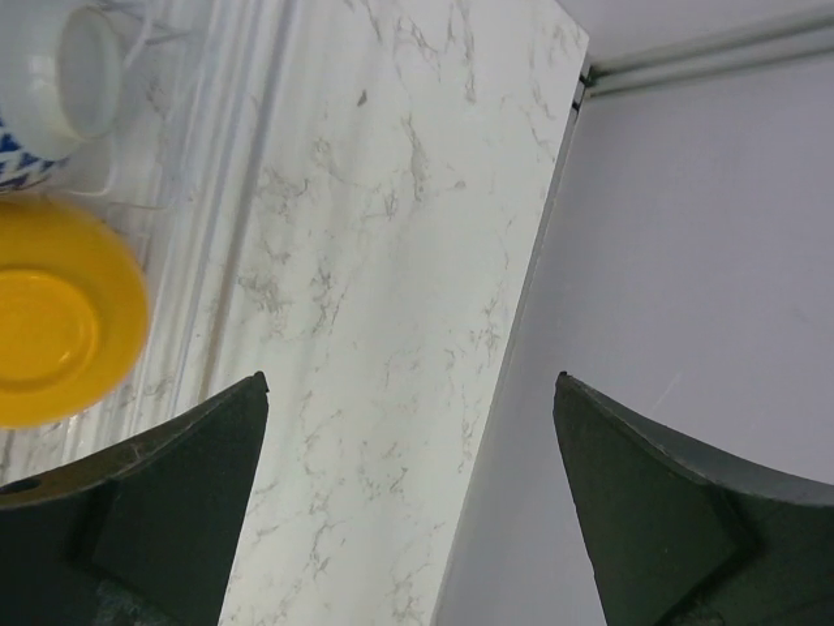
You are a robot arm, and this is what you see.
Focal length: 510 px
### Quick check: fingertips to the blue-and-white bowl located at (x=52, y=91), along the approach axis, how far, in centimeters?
That'd be 8.6 centimeters.

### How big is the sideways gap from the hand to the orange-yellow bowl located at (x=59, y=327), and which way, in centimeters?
That's 14.2 centimeters left.

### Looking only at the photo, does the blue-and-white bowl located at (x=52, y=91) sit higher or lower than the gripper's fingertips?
In the photo, the blue-and-white bowl located at (x=52, y=91) appears higher than the gripper's fingertips.

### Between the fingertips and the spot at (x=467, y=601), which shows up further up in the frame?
In the frame, the fingertips appear further up.

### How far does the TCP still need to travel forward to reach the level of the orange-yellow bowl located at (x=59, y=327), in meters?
The orange-yellow bowl located at (x=59, y=327): 0.049 meters.

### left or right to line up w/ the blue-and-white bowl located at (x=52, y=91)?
Pretty sure it's left.

